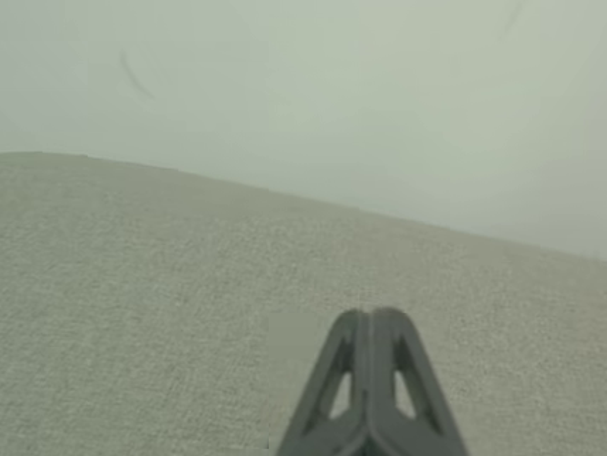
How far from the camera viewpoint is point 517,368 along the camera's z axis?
31.0 cm

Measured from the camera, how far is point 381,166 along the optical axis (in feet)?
1.987

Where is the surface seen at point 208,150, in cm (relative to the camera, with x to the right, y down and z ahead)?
(-8.3, -6.8, 62.0)

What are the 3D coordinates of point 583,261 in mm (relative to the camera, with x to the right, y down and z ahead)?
(184, 21, 441)

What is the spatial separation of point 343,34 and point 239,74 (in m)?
0.093

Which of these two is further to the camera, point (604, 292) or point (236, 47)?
point (236, 47)

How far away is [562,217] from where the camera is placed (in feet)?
1.992

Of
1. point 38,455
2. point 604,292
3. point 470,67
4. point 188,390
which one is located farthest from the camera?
point 470,67

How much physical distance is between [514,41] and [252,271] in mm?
321

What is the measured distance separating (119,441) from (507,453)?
0.478 ft

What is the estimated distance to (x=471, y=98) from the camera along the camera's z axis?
0.570 meters

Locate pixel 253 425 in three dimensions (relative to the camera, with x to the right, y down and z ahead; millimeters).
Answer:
(-19, 74, 260)

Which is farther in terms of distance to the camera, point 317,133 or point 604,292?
point 317,133

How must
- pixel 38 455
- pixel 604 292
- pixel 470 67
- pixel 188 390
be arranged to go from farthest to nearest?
1. pixel 470 67
2. pixel 604 292
3. pixel 188 390
4. pixel 38 455

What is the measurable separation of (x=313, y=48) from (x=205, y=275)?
0.284m

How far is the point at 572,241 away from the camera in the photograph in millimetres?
615

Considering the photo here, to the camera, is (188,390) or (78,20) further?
(78,20)

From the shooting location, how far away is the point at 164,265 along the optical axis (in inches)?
13.94

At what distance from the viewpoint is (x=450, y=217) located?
61.9 centimetres

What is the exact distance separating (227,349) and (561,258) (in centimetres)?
24.7

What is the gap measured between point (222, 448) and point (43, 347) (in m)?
0.093

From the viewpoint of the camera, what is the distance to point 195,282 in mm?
342

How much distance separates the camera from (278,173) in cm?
62.1
